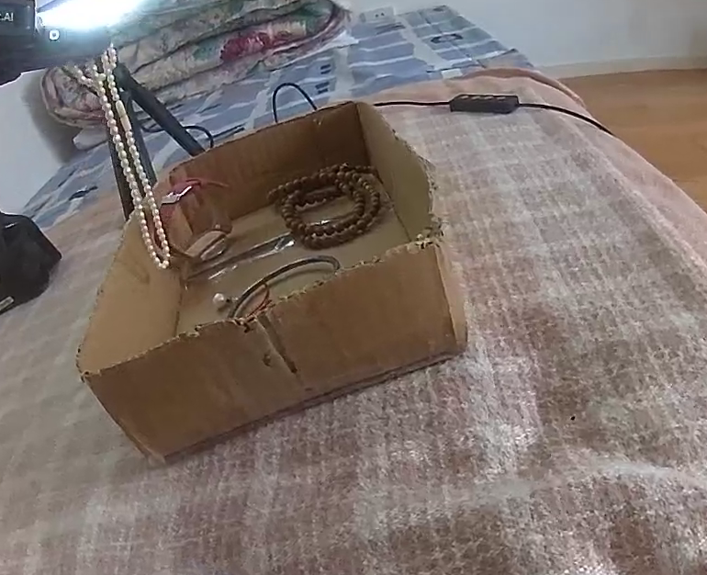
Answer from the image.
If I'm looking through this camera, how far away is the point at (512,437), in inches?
8.1 inches
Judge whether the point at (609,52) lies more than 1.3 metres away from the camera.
yes
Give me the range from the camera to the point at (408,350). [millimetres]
235 millimetres
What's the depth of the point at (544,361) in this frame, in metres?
0.236 metres
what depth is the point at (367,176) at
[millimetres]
420 millimetres
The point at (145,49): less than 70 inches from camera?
yes
